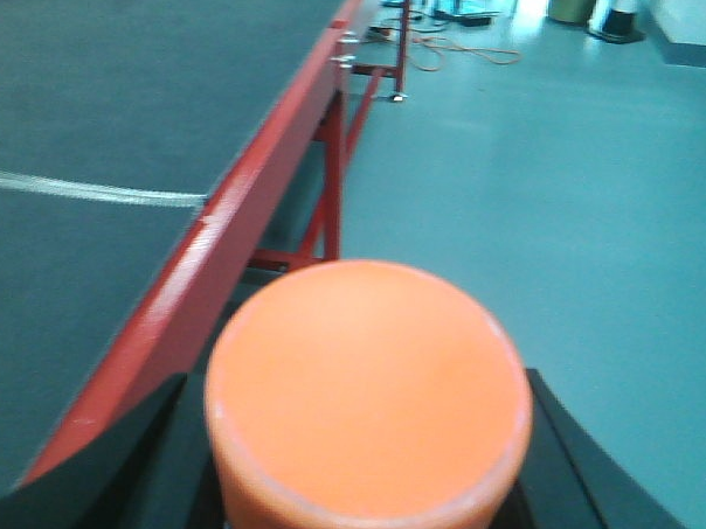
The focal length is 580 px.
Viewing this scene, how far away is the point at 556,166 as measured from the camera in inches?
90.52

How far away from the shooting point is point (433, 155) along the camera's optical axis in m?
2.357

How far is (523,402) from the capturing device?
85 millimetres

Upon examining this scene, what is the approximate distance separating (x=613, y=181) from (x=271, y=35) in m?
1.560

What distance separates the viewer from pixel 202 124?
2.713ft

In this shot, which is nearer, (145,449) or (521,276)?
(145,449)

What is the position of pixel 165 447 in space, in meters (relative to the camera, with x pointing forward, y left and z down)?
(0.094, 0.030, 0.030)

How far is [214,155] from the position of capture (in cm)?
76.6

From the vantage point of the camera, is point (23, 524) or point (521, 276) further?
point (521, 276)

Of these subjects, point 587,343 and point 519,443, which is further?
point 587,343

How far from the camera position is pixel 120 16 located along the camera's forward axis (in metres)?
1.295

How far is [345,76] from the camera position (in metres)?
0.862

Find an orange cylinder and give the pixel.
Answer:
[368,411]

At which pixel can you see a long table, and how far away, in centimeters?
[237, 242], 66.7 centimeters

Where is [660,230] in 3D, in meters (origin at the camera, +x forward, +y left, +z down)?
(1.957, -1.031, -0.115)

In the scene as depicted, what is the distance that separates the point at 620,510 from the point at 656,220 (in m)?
2.188

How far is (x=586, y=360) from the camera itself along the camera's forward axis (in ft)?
4.863

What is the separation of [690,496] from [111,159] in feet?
4.101

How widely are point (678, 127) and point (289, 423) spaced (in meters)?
2.956
